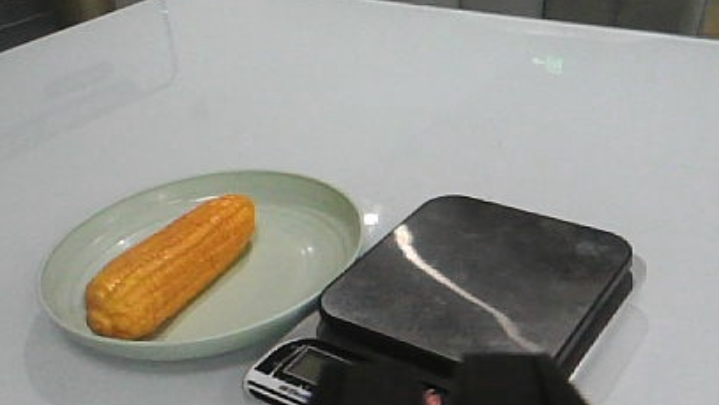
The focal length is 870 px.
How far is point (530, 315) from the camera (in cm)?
44.2
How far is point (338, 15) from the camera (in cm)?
104.8
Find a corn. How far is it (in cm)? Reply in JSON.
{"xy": [152, 280], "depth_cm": 49.3}
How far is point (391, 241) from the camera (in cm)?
51.1
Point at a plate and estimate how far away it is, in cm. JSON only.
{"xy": [310, 227], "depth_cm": 58.8}
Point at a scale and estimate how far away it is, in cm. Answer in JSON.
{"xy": [476, 275], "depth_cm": 47.6}
